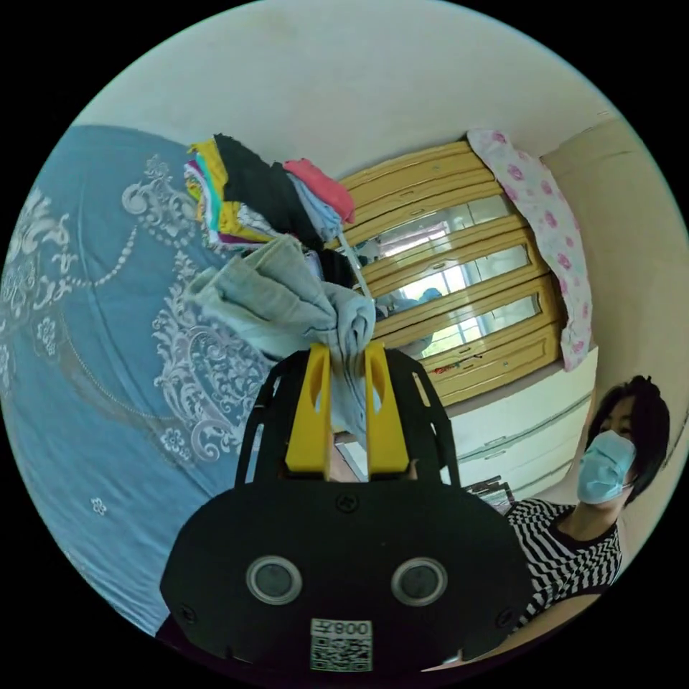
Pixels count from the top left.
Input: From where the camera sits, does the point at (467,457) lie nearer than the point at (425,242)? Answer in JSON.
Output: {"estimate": false}
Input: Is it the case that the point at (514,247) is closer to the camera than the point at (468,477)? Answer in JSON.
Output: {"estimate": true}
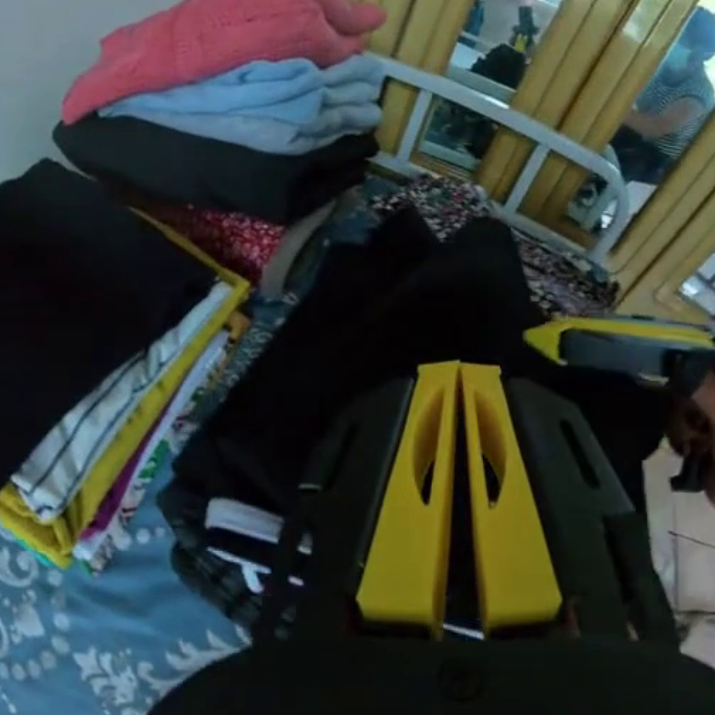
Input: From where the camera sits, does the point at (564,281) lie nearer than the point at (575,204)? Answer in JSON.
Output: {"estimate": true}
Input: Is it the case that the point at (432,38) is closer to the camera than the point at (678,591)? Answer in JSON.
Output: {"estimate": true}
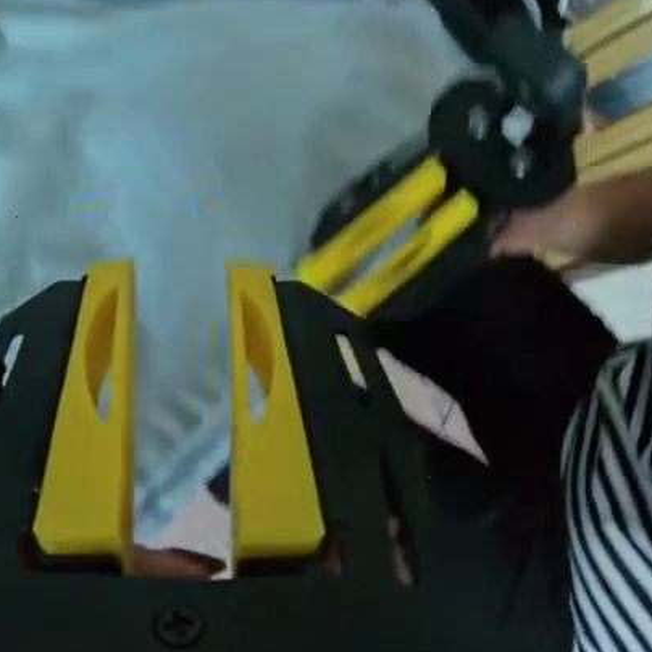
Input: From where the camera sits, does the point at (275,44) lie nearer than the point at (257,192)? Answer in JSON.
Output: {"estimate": false}
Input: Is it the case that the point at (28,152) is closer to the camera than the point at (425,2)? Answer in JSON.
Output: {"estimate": true}
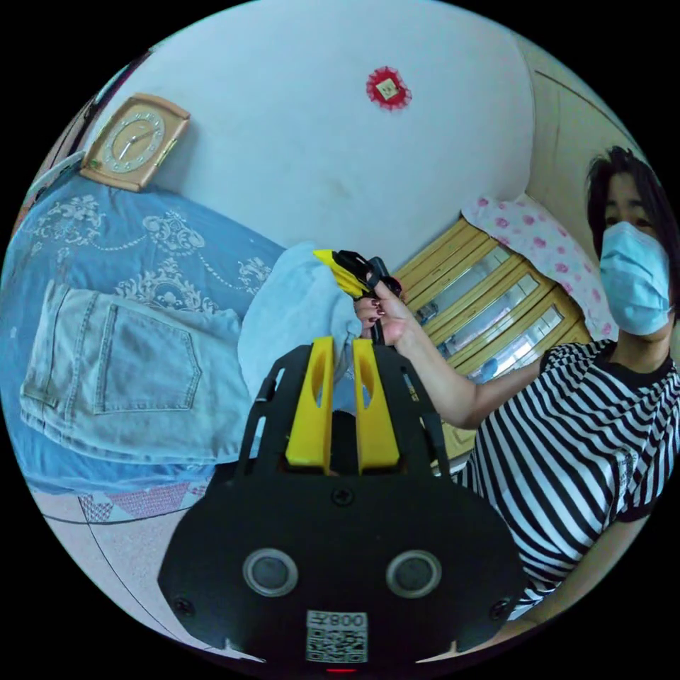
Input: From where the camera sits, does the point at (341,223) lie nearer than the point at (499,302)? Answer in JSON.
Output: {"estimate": true}
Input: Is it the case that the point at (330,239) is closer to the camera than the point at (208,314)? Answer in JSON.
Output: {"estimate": false}
